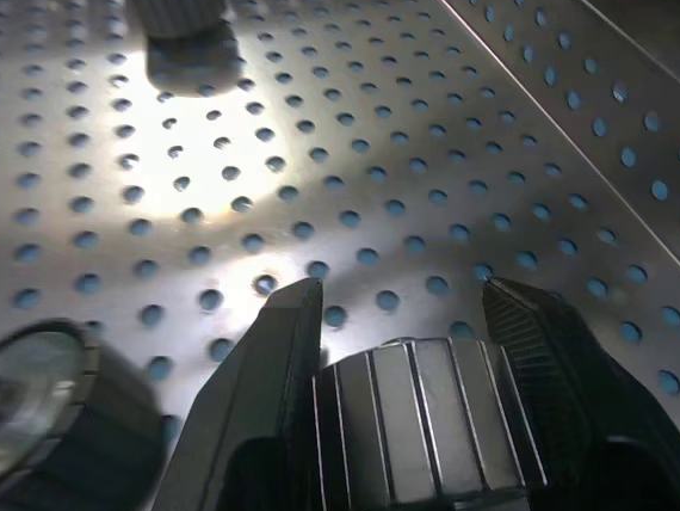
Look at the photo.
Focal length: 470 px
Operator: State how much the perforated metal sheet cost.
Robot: I can't tell what the metal sheet cost from a photo.
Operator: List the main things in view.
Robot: Perforated metal surface, ridged grey cylindrical parts, dark gripper fingers
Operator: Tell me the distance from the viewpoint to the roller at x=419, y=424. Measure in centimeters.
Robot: About 7.4 centimeters.
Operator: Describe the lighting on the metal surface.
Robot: A bright light reflects off the metal in a strong glare toward the upper left, while other areas are dimmer.
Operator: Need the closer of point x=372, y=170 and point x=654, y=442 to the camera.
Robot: Point x=654, y=442.
